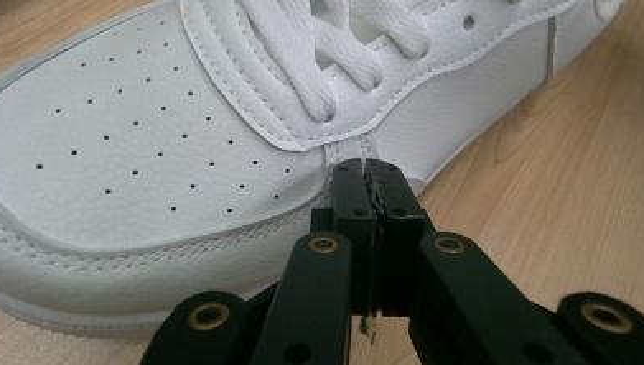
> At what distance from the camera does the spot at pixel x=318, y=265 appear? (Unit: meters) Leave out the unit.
0.067
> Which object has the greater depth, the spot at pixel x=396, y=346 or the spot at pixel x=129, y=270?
spot at pixel x=396, y=346
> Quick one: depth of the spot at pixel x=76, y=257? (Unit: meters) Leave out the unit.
0.095
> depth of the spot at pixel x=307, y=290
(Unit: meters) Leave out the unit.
0.060
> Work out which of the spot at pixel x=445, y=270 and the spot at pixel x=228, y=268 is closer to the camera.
spot at pixel x=445, y=270
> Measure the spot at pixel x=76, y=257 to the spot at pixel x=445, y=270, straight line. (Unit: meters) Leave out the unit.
0.093
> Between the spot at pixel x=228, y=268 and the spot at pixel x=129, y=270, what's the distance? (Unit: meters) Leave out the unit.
0.026
